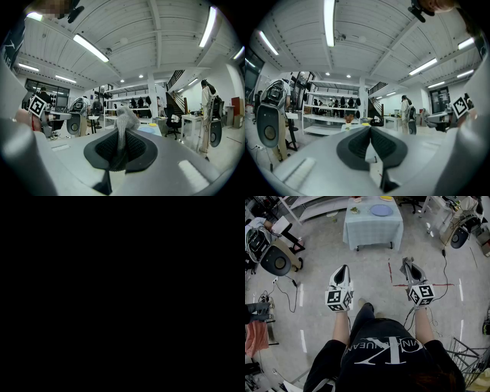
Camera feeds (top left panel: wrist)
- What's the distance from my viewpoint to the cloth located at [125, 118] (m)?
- 0.11 m.
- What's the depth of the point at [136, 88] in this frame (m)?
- 2.33 m.
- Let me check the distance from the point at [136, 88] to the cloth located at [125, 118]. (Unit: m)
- 2.36 m.
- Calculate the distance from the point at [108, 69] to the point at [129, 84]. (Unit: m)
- 2.49 m.
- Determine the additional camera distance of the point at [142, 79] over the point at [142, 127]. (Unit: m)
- 3.17 m.
